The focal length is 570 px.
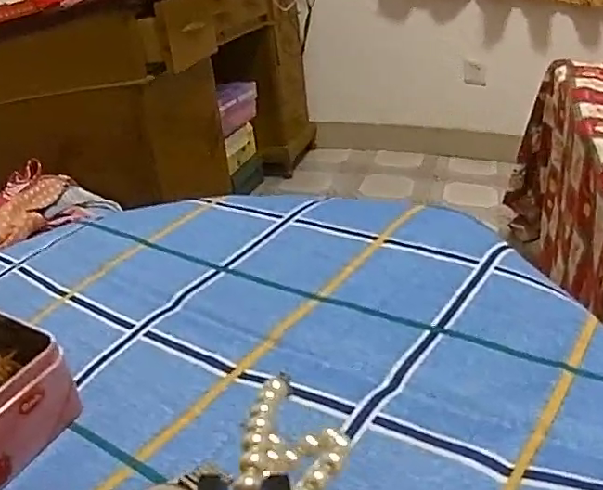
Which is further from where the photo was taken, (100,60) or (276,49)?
(276,49)

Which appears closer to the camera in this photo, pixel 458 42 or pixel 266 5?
pixel 266 5

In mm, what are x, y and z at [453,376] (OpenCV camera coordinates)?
(79, 65, 281)

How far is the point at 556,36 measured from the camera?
190.4 cm

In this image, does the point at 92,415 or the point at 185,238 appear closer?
the point at 92,415

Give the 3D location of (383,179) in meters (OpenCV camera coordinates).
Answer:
(0.302, -0.245, 2.078)

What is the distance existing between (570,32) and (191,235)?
198.7cm

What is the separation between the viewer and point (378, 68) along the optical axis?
219.9 centimetres

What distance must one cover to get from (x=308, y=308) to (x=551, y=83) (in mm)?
1078

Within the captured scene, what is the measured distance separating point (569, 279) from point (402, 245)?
0.481m

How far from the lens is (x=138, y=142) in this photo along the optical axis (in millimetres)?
1251

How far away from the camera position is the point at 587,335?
298 millimetres

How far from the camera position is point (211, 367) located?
31.0cm

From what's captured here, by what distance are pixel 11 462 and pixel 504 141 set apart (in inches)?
87.21

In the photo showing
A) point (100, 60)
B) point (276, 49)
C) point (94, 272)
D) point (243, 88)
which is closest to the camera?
point (94, 272)

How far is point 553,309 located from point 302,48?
2.048m

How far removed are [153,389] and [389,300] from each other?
15.0 centimetres

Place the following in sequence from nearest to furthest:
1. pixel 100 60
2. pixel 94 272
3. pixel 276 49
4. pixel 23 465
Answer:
pixel 23 465, pixel 94 272, pixel 100 60, pixel 276 49

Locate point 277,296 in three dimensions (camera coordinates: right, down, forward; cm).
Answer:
(-1.5, 3.3, 36.1)

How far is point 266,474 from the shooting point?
0.126 meters

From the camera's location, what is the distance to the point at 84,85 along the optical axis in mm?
1214

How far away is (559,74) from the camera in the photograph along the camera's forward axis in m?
1.054

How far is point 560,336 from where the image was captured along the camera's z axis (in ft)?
0.978
